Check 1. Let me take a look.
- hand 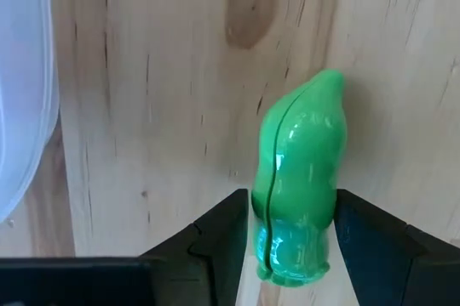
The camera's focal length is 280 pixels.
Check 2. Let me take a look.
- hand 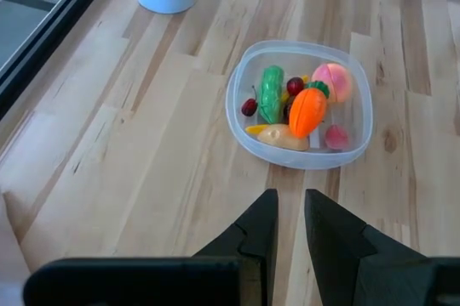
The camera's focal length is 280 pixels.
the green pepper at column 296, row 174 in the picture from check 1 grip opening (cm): 2.6
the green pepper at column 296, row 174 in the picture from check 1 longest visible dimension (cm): 6.9
